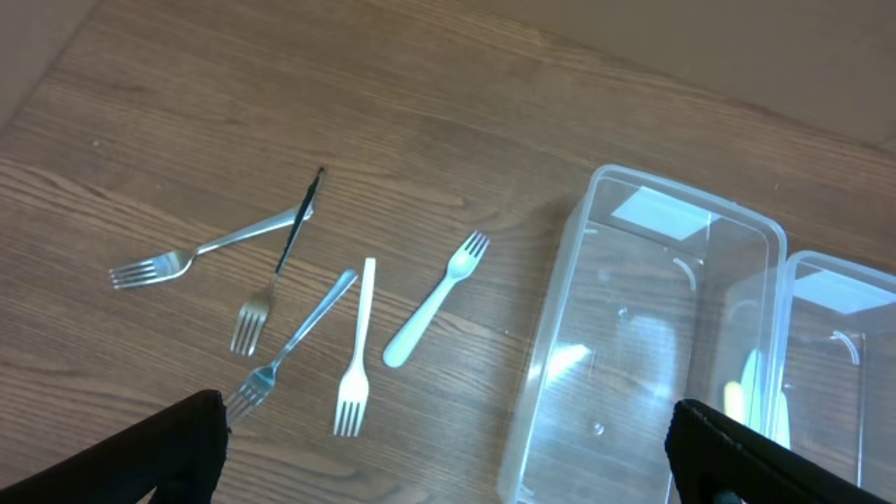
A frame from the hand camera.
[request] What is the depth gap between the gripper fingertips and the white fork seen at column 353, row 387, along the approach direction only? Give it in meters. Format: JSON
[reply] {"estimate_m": 0.254}
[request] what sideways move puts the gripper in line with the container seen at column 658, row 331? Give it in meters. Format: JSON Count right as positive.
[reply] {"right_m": 0.217}
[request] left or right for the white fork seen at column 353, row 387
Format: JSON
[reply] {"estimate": "left"}
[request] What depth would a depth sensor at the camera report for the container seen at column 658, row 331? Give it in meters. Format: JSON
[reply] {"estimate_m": 0.471}
